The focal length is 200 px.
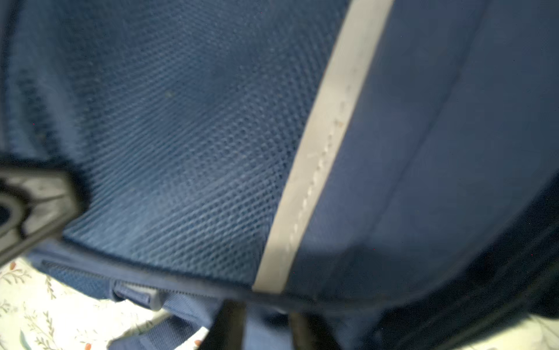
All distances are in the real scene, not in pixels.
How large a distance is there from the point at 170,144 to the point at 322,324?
7.3cm

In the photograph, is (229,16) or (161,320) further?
(161,320)

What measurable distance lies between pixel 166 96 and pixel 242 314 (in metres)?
0.07

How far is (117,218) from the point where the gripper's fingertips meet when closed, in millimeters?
68

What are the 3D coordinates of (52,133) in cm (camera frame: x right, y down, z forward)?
(-6.3, -1.0, 5.7)

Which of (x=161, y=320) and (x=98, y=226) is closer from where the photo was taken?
(x=98, y=226)

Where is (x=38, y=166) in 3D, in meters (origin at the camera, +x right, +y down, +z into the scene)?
(-0.066, -0.001, 0.056)

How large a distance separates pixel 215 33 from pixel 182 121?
0.03 meters

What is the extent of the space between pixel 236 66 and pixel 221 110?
0.040 feet

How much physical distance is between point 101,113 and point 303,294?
0.279ft

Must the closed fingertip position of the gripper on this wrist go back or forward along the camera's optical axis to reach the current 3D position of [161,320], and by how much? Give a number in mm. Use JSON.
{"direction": "forward", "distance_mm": 88}

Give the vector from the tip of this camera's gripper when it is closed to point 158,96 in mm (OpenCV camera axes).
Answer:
(-32, -71, -36)

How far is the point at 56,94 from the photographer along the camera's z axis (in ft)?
0.18

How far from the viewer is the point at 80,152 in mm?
60

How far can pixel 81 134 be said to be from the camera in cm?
6.0

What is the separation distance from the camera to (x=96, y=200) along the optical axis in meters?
0.06

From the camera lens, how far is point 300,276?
67 mm

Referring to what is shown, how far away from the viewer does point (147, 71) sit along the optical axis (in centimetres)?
5.8

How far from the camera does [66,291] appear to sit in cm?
20.9

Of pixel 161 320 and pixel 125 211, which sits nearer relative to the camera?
pixel 125 211

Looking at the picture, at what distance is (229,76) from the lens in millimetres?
56

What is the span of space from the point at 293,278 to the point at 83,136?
0.259 ft

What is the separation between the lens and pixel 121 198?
6.1cm

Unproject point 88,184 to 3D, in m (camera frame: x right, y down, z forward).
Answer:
(-0.057, 0.004, 0.061)
